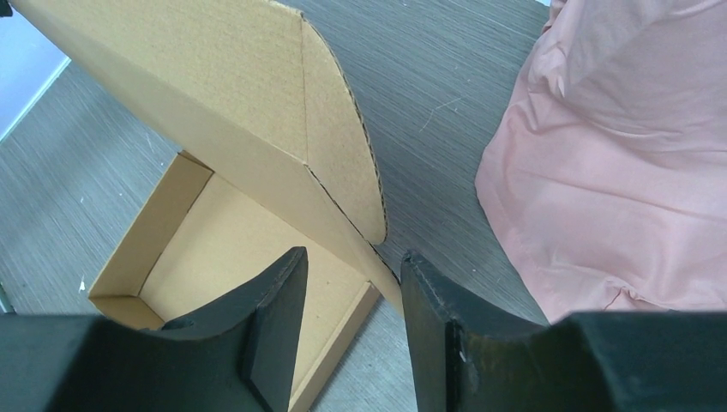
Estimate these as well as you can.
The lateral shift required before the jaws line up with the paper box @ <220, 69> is 4.9 cm to the left.
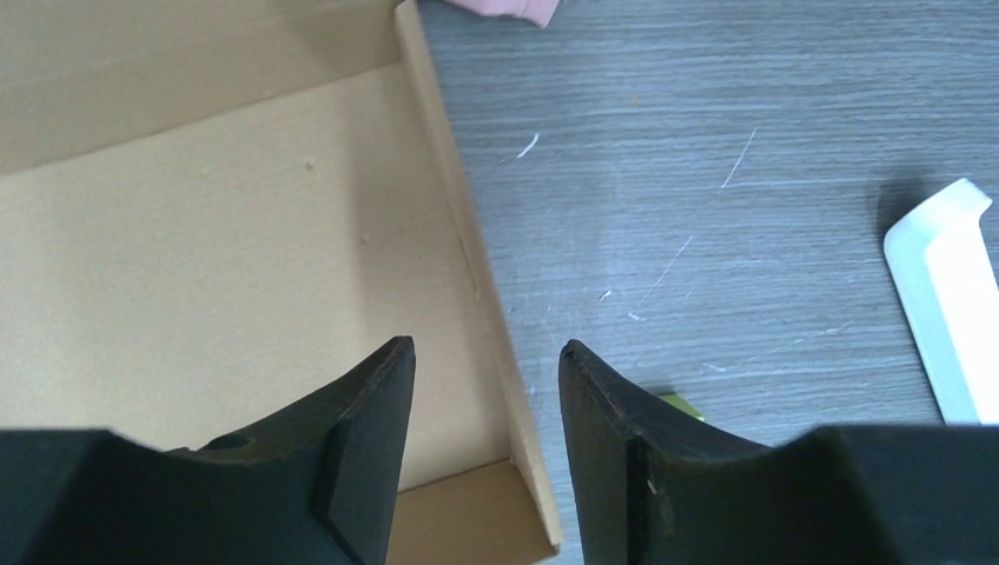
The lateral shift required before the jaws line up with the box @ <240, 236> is 9.8 cm to the left.
